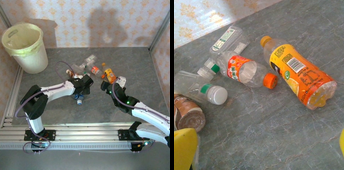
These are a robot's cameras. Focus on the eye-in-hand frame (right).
> Along the direction of approach, how far does the orange-labelled bottle seen at [301, 73] lie ahead of the tips? A rough figure will do.
approximately 145 millimeters
> Along the direction of approach, how far does the brown-wrapped bottle seen at [185, 113] lie ahead of the tips? A rough figure will do.
approximately 153 millimeters
> Along the direction of approach, how far does the white-capped bottle seen at [198, 89] lie ahead of the tips? A rough figure will do.
approximately 214 millimeters
> Along the direction of approach, how far does the crumpled red-labelled bottle seen at [247, 69] lie ahead of the tips? A rough figure will do.
approximately 214 millimeters
> Gripper aimed at the crumpled red-labelled bottle seen at [247, 69], within 30 millimeters? Answer yes or no.
no
> Left/right offset of the brown-wrapped bottle seen at [185, 113] with respect to the end effector? A rough figure will do.
left by 160 millimeters
